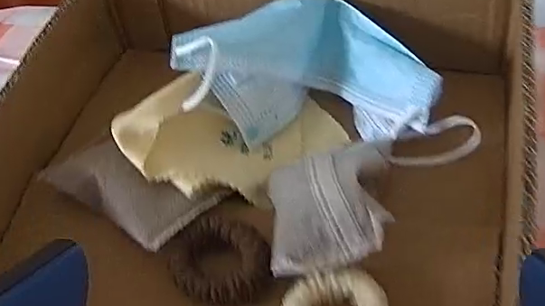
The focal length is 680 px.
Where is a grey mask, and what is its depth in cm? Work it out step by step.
Location: (325, 212)
Edges: (274, 212), (381, 205)
Span in pixels = √((381 - 274)² + (212 - 205)²) = 107 px
Physical span ≈ 4.6 cm
Distance = focal length · physical span / span in pixels = 680 · 4.6 / 107 = 29.2 cm
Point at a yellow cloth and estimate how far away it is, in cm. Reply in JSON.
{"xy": [212, 149], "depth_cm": 33.0}
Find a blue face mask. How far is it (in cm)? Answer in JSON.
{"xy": [303, 63], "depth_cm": 35.6}
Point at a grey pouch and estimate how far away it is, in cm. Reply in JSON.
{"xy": [126, 194], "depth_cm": 30.0}
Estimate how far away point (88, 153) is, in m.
0.321
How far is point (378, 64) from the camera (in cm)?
34.3
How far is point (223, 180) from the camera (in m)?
0.313
